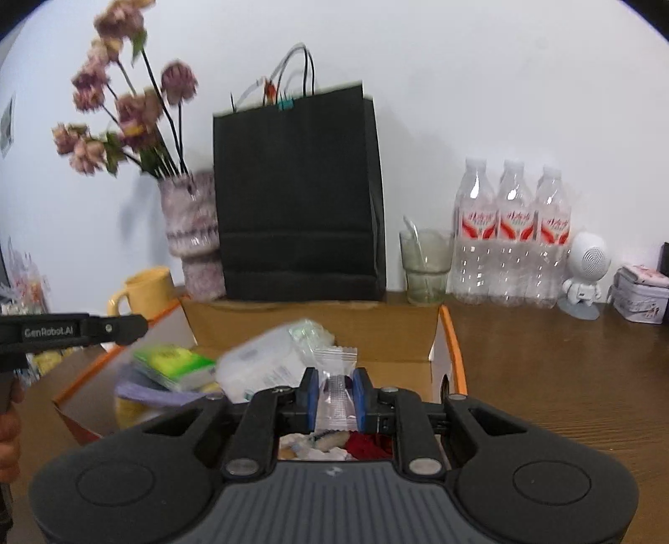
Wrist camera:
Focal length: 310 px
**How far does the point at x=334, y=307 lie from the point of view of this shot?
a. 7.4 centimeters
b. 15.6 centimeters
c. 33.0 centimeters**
c

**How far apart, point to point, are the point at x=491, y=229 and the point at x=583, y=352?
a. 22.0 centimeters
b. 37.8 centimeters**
a

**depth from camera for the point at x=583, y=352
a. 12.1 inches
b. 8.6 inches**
a

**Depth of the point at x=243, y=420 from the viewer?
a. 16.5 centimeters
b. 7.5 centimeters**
b

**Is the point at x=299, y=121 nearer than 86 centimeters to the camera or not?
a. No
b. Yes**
b

